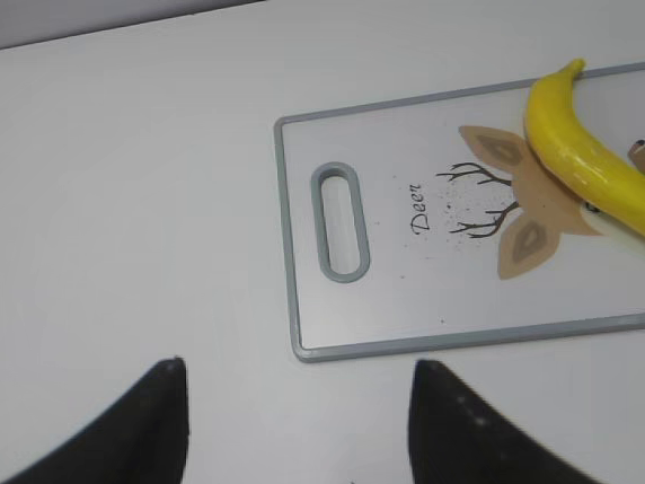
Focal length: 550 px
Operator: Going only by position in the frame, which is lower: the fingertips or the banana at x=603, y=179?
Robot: In the frame, the fingertips appear lower than the banana at x=603, y=179.
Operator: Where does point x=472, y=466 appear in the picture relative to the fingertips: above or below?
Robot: Point x=472, y=466 appears below the fingertips in the picture.
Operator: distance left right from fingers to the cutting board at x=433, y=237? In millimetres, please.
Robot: From here, 111 millimetres to the right.
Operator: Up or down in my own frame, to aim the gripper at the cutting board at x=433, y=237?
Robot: Move down.
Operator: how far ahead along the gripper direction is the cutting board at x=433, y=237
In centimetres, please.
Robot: The cutting board at x=433, y=237 is 31.3 centimetres ahead.
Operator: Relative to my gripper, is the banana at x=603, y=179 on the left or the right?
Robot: Easy: right.
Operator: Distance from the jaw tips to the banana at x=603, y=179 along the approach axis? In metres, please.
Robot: That'd be 0.296 metres.
